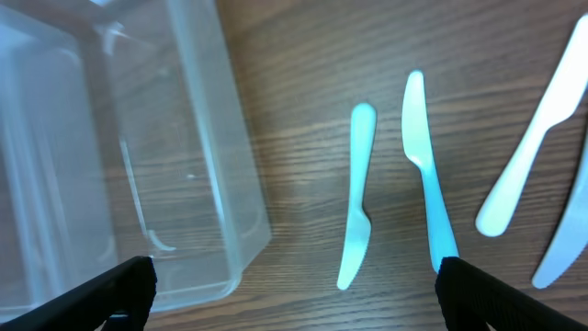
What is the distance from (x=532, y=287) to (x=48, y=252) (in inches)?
16.77

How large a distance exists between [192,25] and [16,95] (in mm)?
181

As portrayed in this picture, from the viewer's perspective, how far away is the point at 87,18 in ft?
1.142

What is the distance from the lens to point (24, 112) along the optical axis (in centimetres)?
27.7

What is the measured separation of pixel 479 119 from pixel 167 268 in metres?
0.355

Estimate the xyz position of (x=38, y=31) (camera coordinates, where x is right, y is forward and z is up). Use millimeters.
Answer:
(-265, 309, 139)

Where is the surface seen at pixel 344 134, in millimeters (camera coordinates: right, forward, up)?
(50, 278, 28)

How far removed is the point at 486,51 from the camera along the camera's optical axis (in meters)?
0.240

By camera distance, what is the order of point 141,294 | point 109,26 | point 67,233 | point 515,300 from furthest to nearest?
point 109,26 > point 67,233 > point 141,294 > point 515,300

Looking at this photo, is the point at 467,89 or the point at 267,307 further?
the point at 267,307

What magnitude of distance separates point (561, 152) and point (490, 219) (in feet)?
0.237

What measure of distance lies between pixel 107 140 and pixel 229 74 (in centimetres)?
18.7

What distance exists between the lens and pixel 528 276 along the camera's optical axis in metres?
0.237

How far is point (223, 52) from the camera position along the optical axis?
0.309 meters

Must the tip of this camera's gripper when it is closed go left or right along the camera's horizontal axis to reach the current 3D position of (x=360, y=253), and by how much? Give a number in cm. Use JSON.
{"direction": "right", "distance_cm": 6.5}

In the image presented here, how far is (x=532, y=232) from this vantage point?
0.235 m

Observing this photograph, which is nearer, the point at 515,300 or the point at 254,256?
the point at 515,300

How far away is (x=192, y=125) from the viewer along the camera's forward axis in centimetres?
32.9

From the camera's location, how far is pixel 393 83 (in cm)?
26.3

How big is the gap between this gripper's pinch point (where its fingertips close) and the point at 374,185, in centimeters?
19.3

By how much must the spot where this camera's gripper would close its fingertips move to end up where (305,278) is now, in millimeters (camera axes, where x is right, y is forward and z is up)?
(14, 201, -78)

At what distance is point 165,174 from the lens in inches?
13.47

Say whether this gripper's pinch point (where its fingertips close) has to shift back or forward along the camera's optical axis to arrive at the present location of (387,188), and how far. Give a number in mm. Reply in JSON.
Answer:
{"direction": "forward", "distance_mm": 174}

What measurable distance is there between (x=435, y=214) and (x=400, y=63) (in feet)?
0.443

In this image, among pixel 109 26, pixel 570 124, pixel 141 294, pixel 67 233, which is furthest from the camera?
pixel 109 26

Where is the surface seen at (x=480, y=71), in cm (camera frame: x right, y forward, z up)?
(15.5, 24.2, 7.6)

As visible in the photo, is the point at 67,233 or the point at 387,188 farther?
the point at 67,233
